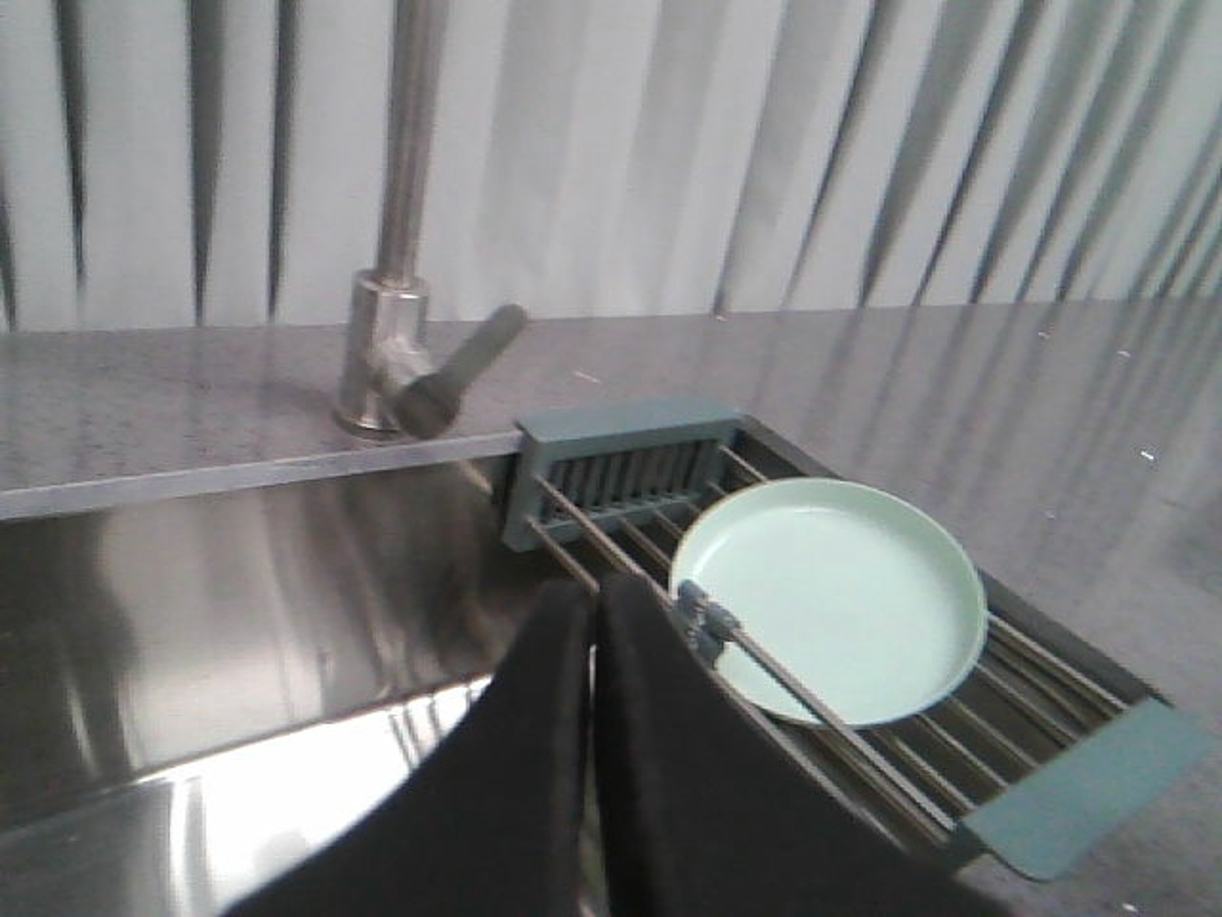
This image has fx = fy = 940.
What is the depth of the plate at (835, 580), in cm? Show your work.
Real size ≈ 17.9 cm
Endpoints: (725, 499), (963, 675)
Size in the image = √((963 − 725)² + (675 − 499)²) = 296 px
Distance = focal length × real size ÷ size in the image = 940 × 17.9 ÷ 296 = 56.8 cm
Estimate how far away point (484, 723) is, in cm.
8.4
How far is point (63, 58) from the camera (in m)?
0.53
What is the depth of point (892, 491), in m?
0.67
